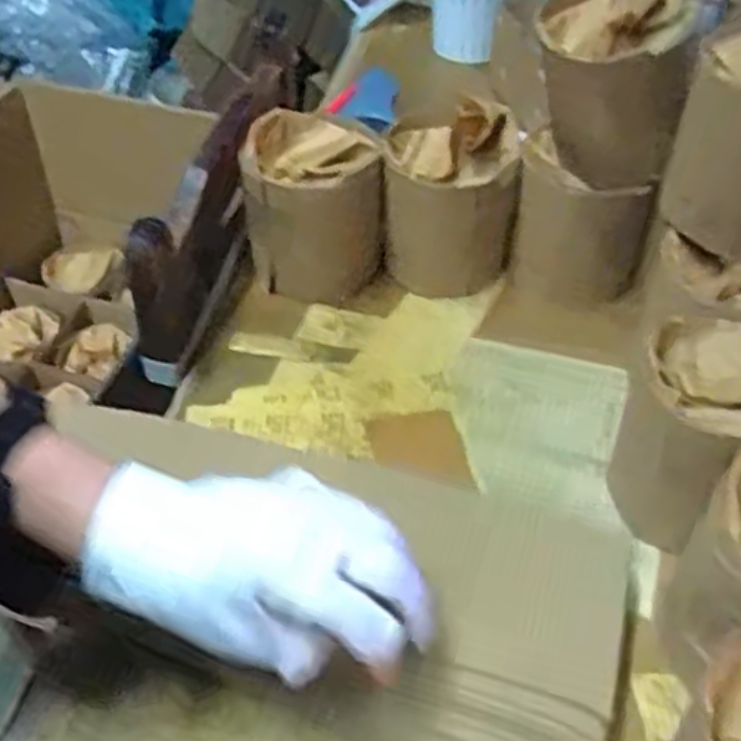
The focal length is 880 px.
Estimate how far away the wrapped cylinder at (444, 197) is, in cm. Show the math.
Edge pixels: (464, 99), (464, 297)
Physical size ≈ 16.2 cm
Size in pixels = 297 − 99 = 198 px
Distance from the camera = focal length × physical size / size in pixels = 880 × 16.2 / 198 = 72.0 cm
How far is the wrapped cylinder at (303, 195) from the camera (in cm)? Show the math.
Edge pixels: (310, 113), (310, 304)
Physical size ≈ 15.6 cm
Size in pixels = 304 − 113 = 191 px
Distance from the camera = focal length × physical size / size in pixels = 880 × 15.6 / 191 = 71.9 cm
